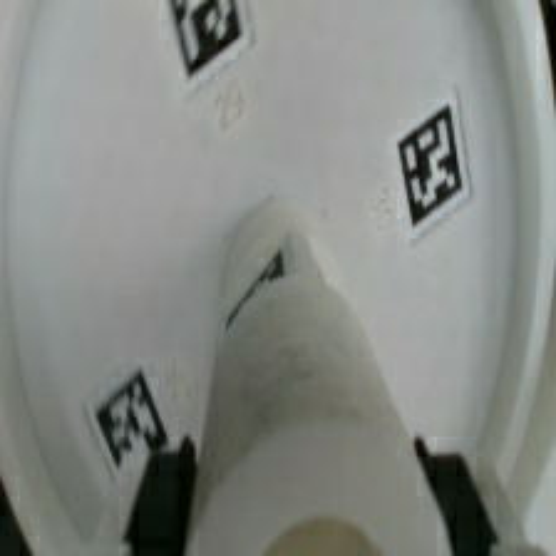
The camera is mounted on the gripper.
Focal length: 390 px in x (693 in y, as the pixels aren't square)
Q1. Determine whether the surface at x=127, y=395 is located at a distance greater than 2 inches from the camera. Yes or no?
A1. yes

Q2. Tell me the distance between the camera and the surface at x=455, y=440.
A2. 6.6 inches

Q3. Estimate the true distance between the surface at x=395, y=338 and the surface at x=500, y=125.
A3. 2.3 inches

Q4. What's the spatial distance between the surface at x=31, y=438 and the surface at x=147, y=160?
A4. 2.9 inches

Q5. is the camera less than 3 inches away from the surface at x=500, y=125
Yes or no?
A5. no

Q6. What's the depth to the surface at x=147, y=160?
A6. 5.3 inches

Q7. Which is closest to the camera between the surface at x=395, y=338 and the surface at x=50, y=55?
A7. the surface at x=50, y=55

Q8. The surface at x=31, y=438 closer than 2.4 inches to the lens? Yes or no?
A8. no

